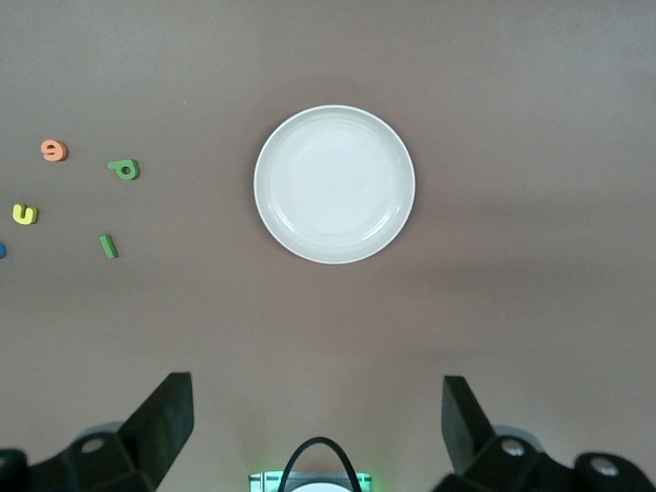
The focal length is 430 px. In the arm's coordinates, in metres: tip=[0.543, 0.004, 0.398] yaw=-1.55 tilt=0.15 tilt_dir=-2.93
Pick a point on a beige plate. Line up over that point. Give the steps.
Beige plate: pixel (335, 183)
Where the gripper would land: (329, 197)
Gap right in the picture ≈ 0.008 m
Gap up in the picture ≈ 0.017 m
Picture right, in the arm's axes = (cos(yaw), sin(yaw)) = (cos(-1.55), sin(-1.55)) = (0.021, -1.000)
Picture up, in the arm's axes = (-sin(yaw), cos(yaw)) = (1.000, 0.021)
Move = gap right × picture right + gap up × picture up = 0.008 × (0.021, -1.000) + 0.017 × (1.000, 0.021) = (0.017, -0.008) m
New position = tip + move = (0.543, 0.004) + (0.017, -0.008) = (0.560, -0.004) m
Distance to move = √(0.017² + (-0.008)²) = 0.019 m
Lined up before moving (within 0.02 m)? 0.019 < 0.02, so yes
